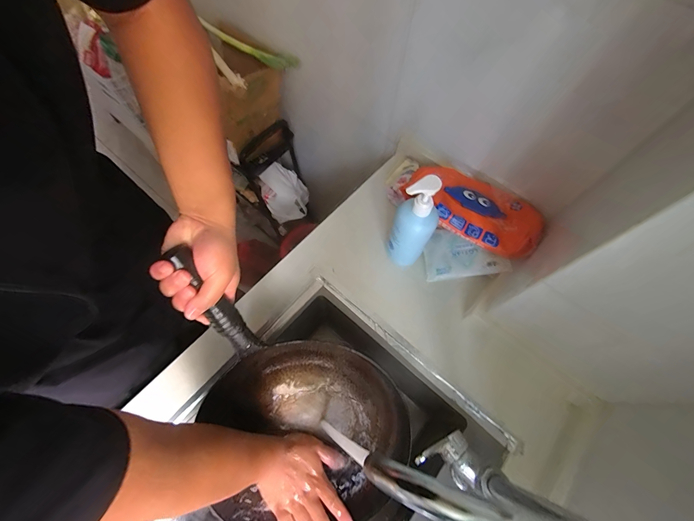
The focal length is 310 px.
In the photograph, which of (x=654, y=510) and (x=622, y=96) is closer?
(x=654, y=510)

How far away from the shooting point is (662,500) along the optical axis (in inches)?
16.39

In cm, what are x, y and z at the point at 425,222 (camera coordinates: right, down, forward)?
(13.0, -6.2, 50.9)

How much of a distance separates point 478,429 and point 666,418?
255 mm

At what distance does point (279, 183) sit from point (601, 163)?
84.6cm

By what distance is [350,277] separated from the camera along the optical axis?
0.615 meters

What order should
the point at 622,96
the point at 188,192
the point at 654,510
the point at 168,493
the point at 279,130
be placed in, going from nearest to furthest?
1. the point at 168,493
2. the point at 188,192
3. the point at 654,510
4. the point at 622,96
5. the point at 279,130

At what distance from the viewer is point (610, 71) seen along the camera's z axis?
48.6 cm

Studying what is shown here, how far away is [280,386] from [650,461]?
57.0 centimetres

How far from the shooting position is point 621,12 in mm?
375

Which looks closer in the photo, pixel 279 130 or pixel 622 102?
pixel 622 102

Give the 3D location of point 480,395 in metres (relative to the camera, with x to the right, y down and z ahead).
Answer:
(0.233, 0.235, 0.532)

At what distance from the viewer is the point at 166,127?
33.8 cm

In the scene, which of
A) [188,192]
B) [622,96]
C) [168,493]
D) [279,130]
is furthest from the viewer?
[279,130]

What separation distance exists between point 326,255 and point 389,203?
7.49 inches

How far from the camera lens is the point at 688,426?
42.1 cm

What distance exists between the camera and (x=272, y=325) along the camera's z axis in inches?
23.08

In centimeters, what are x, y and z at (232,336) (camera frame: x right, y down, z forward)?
(-15.1, 10.0, 40.6)

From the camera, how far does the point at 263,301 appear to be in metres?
0.597

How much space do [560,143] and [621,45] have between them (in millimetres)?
281

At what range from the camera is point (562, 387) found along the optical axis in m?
0.518

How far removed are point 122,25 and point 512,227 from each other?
0.616 meters

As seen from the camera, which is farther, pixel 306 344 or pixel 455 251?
pixel 455 251
